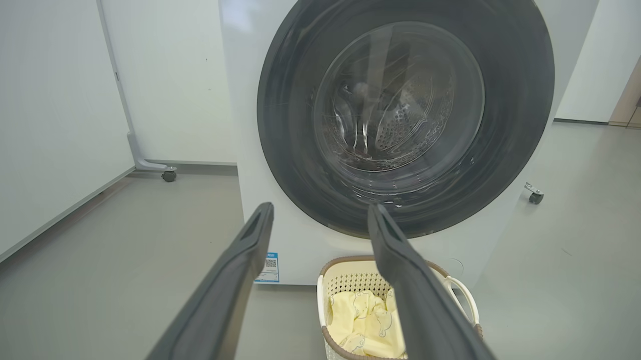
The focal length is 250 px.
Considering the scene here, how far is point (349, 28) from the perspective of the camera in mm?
365

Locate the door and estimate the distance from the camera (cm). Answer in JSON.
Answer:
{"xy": [406, 109], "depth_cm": 47.2}

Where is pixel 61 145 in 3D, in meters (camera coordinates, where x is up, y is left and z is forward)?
(0.091, 0.840, 0.768)

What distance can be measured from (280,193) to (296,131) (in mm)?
137

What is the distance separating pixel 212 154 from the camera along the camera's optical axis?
118.8cm

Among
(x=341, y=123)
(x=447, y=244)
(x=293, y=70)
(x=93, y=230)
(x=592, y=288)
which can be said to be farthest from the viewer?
(x=93, y=230)

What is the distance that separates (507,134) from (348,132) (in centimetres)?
27.6

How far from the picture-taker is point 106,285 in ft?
2.049

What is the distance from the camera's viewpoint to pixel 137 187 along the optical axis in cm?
107.8

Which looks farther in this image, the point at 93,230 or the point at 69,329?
the point at 93,230

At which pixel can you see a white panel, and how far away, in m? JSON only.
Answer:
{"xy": [50, 125], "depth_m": 0.726}

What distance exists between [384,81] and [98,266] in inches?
35.13

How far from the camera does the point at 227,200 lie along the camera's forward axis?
3.320 feet

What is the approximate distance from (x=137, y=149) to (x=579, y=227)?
189.2 cm

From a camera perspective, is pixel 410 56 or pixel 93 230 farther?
pixel 93 230

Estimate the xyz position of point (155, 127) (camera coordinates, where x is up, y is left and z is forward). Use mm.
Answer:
(207, 732, 1092)

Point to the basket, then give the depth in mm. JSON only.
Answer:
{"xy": [350, 282], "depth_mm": 583}

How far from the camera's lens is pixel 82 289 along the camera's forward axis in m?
0.612

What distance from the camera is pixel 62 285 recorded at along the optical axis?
61.4 centimetres

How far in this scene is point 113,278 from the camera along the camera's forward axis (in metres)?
0.647
